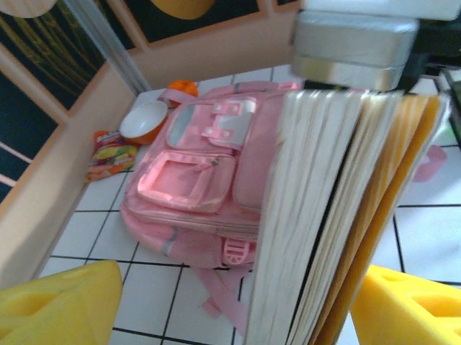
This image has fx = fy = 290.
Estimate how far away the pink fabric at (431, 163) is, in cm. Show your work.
Actual size: about 5.5 cm
Endpoints: (422, 181), (441, 148)
Size in the image = sqrt((441 - 422)^2 + (181 - 148)^2) = 38 px
Depth = focal length * actual size / size in the image = 290 * 5.5 / 38 = 42.0 cm
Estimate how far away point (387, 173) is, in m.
0.065
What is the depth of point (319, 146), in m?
0.064
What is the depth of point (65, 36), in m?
0.662
